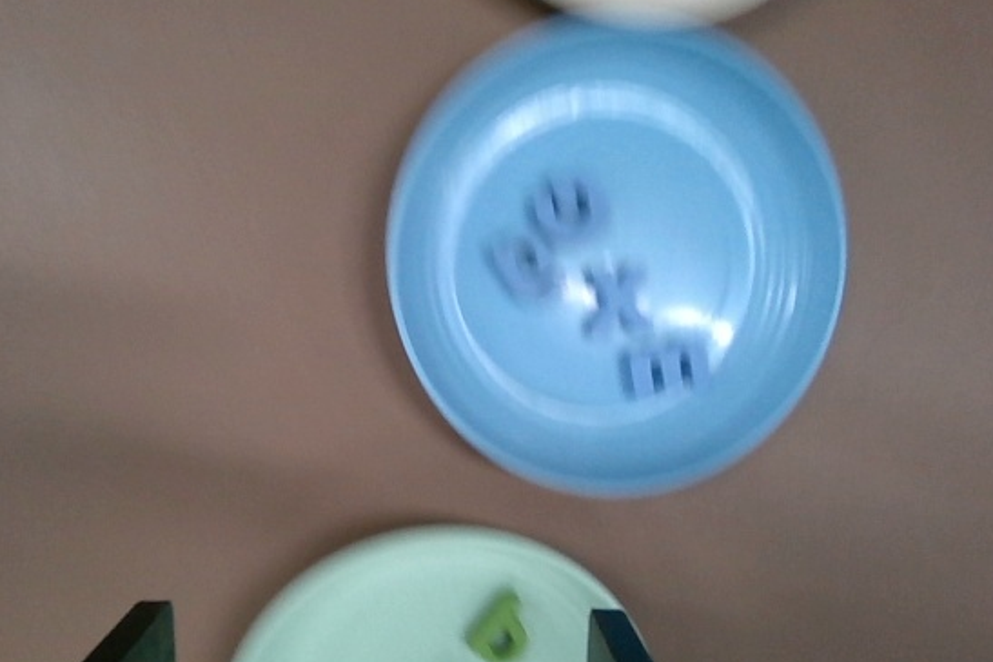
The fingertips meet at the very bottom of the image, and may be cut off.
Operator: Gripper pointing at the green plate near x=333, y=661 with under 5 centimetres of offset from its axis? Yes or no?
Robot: no
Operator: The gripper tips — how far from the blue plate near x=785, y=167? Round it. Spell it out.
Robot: twenty-six centimetres
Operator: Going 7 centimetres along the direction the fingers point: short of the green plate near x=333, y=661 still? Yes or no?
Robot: yes
